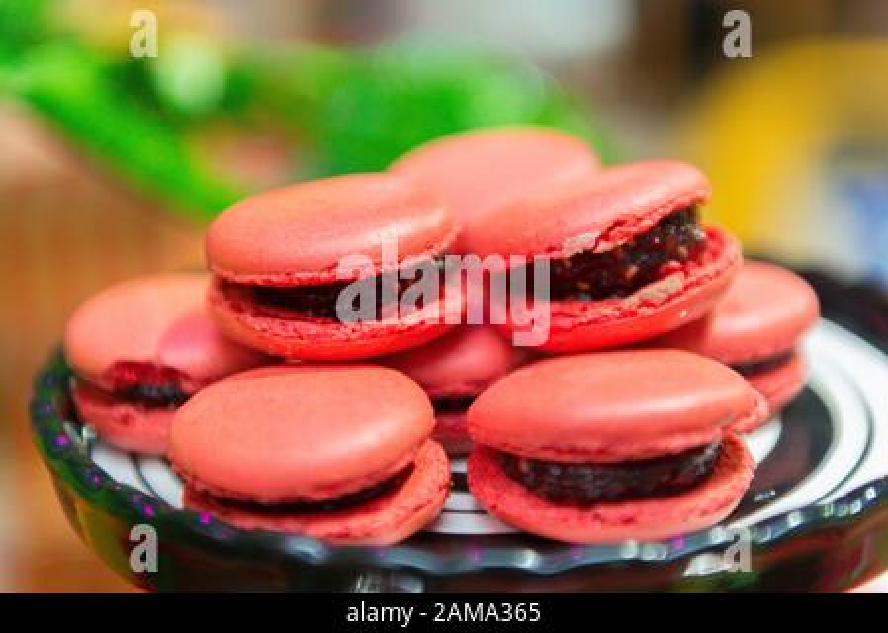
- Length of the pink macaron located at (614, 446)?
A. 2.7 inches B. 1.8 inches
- B
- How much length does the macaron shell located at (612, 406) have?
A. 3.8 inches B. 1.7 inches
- B
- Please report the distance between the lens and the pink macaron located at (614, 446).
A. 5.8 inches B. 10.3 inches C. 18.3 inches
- B
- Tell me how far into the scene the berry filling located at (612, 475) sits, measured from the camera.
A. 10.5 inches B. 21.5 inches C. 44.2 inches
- A
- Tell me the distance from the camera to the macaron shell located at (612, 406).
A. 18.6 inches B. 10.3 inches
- B
